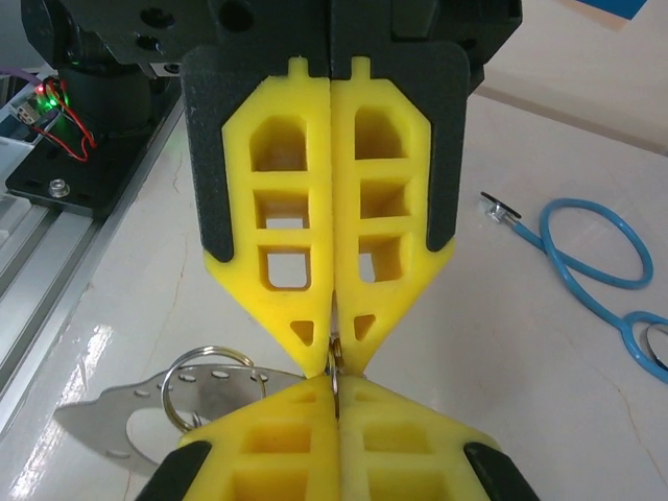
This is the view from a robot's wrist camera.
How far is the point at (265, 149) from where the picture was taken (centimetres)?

8.5 cm

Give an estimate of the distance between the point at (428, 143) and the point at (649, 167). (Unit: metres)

0.666 m

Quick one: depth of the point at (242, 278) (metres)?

0.083 m

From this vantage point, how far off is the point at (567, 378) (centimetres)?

32.1 cm

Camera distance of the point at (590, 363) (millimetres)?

336 mm

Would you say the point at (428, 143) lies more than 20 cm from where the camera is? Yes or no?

no

